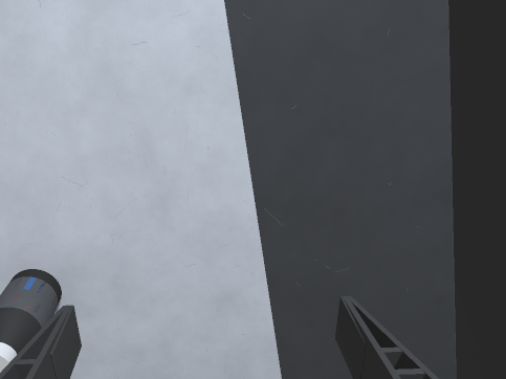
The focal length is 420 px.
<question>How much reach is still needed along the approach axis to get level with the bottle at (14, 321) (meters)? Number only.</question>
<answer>0.159</answer>
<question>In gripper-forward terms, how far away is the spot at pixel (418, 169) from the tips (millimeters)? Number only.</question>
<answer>261</answer>
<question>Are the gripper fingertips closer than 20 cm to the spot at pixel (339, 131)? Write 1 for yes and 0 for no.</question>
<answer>0</answer>
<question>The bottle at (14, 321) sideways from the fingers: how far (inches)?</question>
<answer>5.9 left</answer>
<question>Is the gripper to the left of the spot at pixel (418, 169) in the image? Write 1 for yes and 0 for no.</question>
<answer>1</answer>
